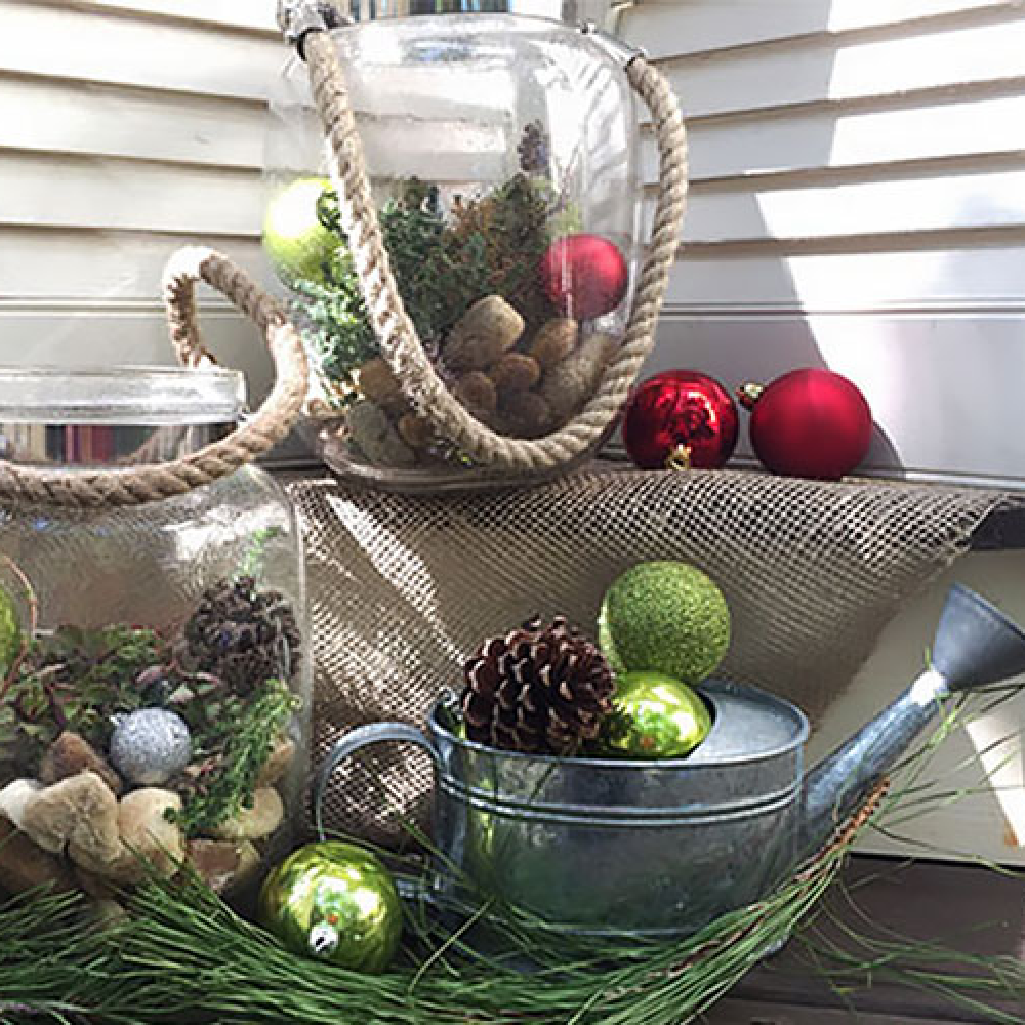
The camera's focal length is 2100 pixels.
The green moss sprig at pixel (234, 757) — how wide is it in reality? Answer in cm.
3.3

How wide should I open the fingers to get around the pine cone at pixel (536, 689)? Answer in cm.
6.6

How far into the scene is the pine cone at pixel (536, 689), counting from the camera? Answer in cm.
88.9

distance from camera to the braided rope at pixel (396, 314)? Answer in cm.
97.3

